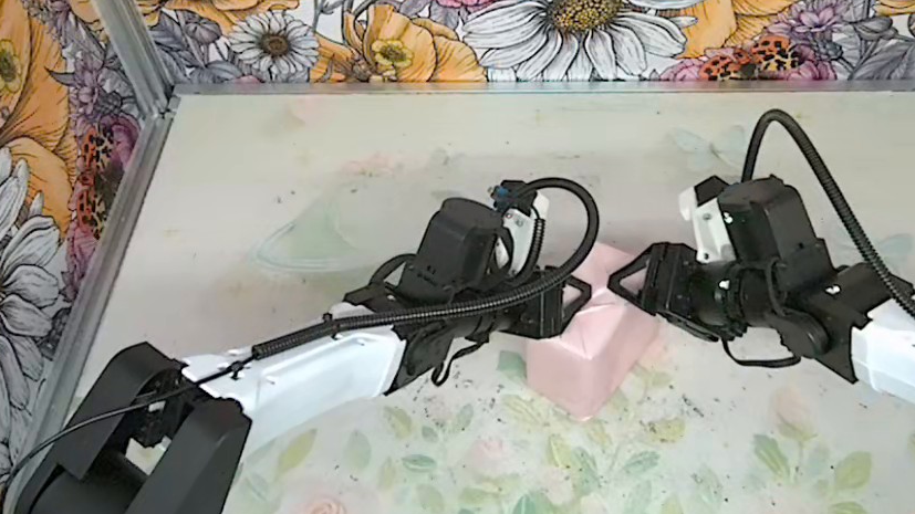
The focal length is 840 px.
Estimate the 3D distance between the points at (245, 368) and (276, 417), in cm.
3.8
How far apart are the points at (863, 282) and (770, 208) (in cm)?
8.7
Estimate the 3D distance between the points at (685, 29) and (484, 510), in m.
0.715
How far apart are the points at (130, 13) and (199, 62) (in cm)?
12.7
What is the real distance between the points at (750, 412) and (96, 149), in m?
0.898
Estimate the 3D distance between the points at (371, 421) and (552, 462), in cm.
20.4
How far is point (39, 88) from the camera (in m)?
0.988
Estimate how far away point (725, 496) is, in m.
0.864
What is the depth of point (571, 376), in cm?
82.7
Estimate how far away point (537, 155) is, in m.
1.173
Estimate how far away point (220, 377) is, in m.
0.502
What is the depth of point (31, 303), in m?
0.964
